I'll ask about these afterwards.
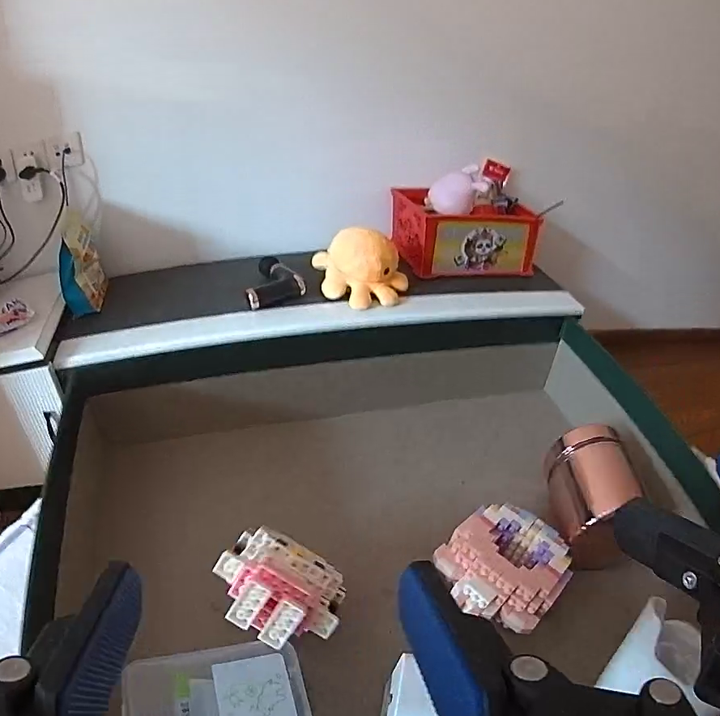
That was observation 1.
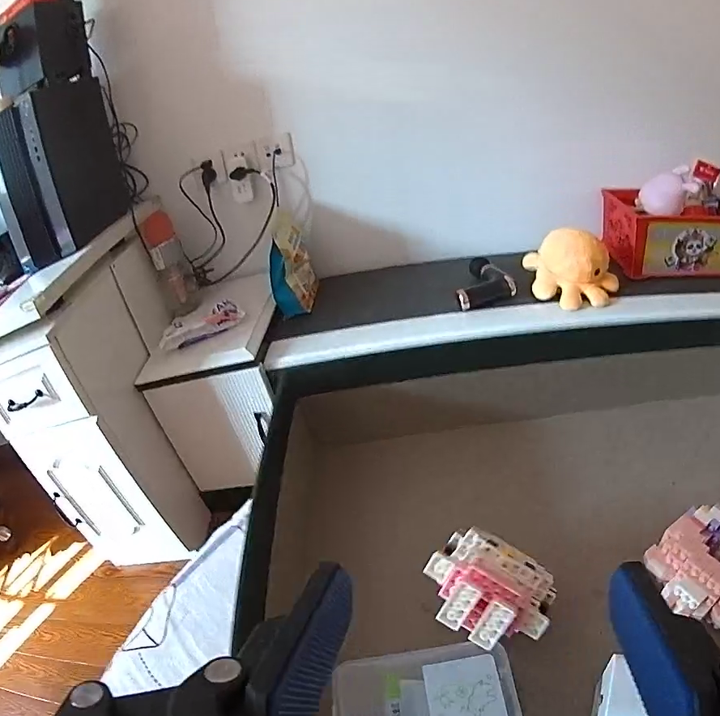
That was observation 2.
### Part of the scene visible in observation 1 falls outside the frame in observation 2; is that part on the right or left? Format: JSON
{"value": "right"}

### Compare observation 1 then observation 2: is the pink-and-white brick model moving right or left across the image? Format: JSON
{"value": "right"}

